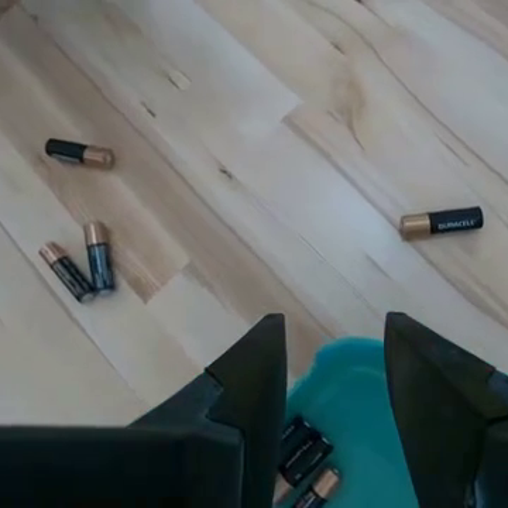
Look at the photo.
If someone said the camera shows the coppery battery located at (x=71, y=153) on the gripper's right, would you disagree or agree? disagree
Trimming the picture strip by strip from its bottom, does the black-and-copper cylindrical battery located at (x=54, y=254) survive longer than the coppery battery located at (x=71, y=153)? no
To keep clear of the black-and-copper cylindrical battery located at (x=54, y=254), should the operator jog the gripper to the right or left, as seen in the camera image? right
